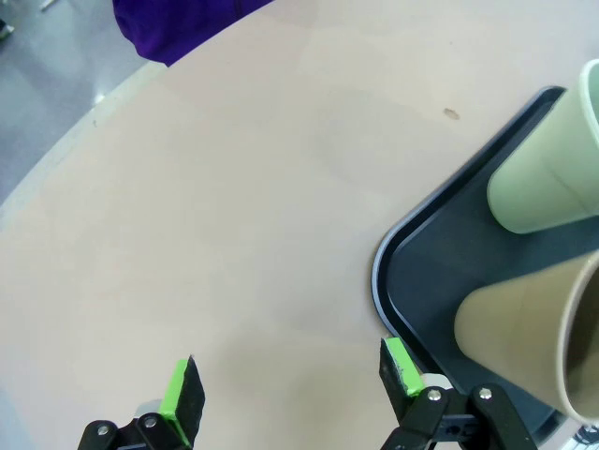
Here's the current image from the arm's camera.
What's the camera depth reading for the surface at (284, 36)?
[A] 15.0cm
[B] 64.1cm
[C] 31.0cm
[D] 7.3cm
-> C
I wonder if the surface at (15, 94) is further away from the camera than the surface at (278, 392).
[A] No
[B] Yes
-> B
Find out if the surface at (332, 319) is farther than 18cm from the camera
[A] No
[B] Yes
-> B
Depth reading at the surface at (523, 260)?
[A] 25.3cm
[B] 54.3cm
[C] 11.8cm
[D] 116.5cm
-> A
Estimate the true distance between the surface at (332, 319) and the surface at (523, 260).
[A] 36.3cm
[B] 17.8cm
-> B
